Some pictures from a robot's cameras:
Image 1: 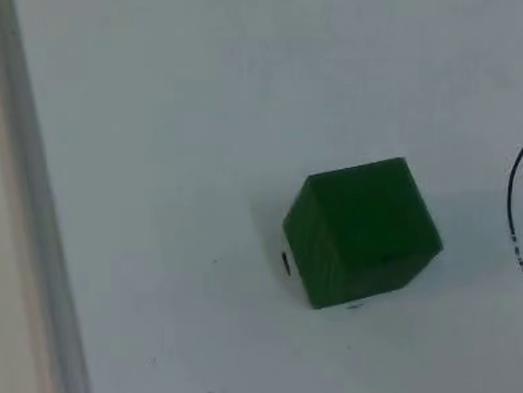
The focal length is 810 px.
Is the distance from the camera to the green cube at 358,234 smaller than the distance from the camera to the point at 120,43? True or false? true
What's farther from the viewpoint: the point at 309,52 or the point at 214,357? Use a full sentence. Ranking the point at 309,52 and the point at 214,357 by depth, the farther comes out as the point at 309,52.
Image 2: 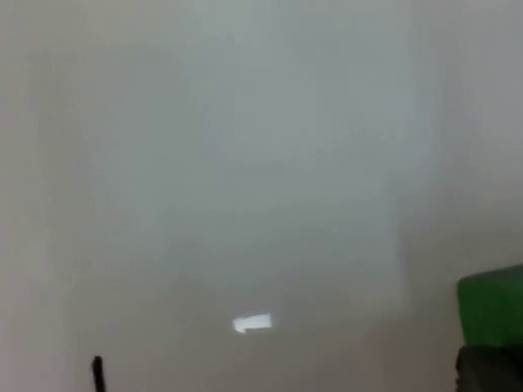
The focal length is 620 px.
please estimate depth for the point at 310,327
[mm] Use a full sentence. Looking through the camera, the point at 310,327 is about 138 mm away.
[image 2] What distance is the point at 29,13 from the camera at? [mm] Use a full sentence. The point at 29,13 sits 127 mm from the camera.
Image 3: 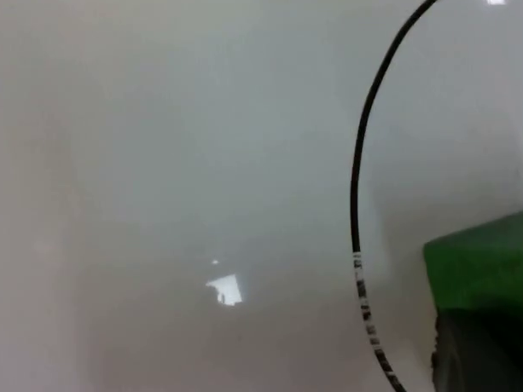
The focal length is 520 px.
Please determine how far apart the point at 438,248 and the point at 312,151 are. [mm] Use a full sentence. The distance from the point at 438,248 to the point at 312,151 is 42 mm.
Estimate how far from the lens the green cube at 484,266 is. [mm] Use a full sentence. The camera depth at the green cube at 484,266 is 119 mm.
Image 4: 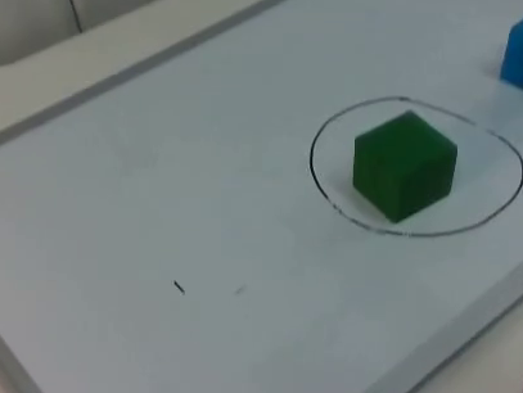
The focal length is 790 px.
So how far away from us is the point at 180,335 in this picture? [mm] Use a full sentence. From the lens, the point at 180,335 is about 493 mm away.
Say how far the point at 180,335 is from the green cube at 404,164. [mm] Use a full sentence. Taking depth into account, the point at 180,335 and the green cube at 404,164 are 182 mm apart.
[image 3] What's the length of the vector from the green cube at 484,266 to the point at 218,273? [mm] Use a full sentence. The straight-line distance between the green cube at 484,266 and the point at 218,273 is 62 mm.
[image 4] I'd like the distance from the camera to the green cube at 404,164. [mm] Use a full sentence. Judging by eye, the green cube at 404,164 is 516 mm from the camera.
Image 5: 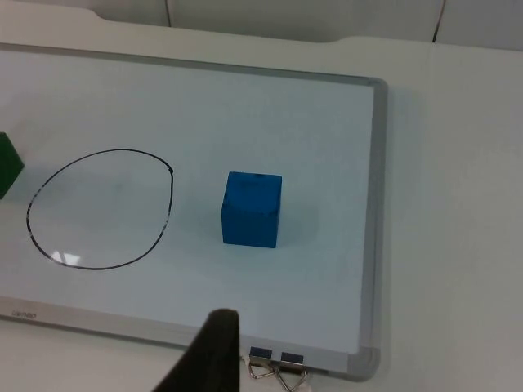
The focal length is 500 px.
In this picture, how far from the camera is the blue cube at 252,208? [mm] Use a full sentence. The camera depth at the blue cube at 252,208 is 434 mm.
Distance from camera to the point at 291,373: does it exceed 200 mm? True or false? true
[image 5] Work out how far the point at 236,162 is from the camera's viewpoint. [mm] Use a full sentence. The distance from the camera to the point at 236,162 is 548 mm.
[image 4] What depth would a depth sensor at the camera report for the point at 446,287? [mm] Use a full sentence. Relative to the camera, the point at 446,287 sits at a depth of 504 mm.
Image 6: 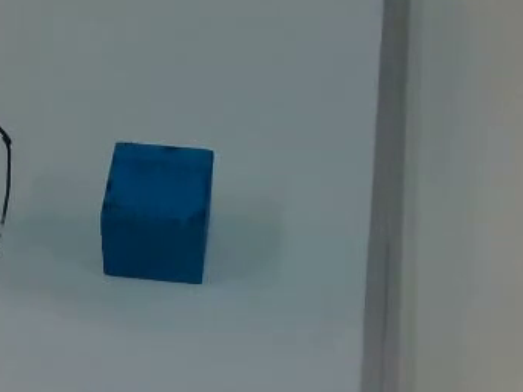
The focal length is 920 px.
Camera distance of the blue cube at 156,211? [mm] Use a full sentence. The camera is separated from the blue cube at 156,211 by 432 mm.
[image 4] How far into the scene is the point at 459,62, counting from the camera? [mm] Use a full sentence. The camera sees the point at 459,62 at a depth of 677 mm.
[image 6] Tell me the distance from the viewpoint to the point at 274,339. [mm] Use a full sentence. The estimated depth of the point at 274,339 from the camera is 451 mm.
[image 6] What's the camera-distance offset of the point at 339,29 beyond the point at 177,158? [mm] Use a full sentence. Compared with the point at 177,158, the point at 339,29 is farther from the lens by 158 mm.
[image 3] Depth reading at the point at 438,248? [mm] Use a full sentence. Relative to the camera, the point at 438,248 sits at a depth of 138 mm.
